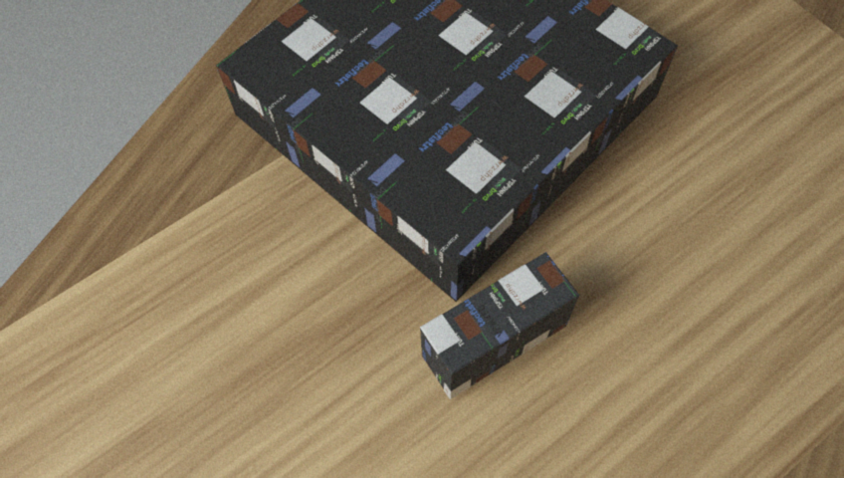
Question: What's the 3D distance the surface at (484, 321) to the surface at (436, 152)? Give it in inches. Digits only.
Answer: 4.4

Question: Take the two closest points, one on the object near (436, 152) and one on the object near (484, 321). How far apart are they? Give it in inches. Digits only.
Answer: 0.7

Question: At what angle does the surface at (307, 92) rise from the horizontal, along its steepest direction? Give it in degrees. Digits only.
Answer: 0

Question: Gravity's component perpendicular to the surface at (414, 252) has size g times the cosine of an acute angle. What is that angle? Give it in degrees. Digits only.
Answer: 90

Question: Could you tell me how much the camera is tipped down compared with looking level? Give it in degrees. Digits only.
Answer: 64

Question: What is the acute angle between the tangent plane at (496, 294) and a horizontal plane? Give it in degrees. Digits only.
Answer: 0

